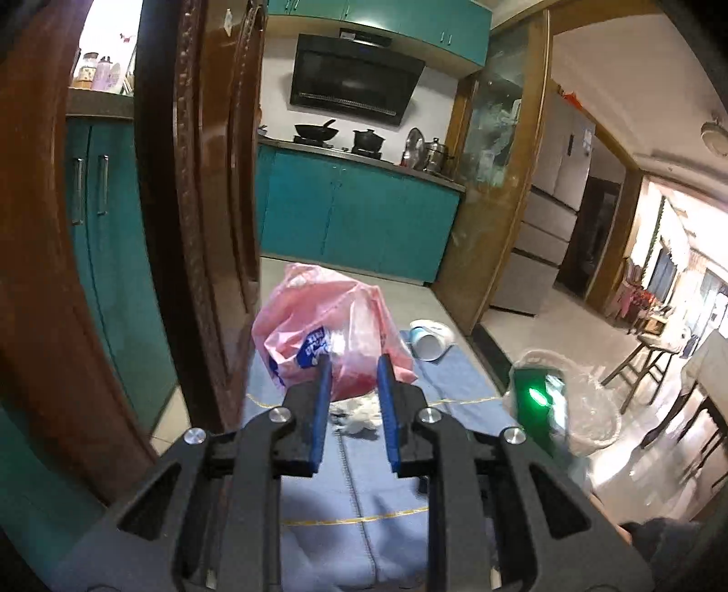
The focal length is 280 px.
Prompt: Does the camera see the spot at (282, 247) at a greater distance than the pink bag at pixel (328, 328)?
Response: Yes.

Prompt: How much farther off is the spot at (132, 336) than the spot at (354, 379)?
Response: About 13.8 in.

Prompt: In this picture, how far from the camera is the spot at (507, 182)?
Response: About 50.2 in.

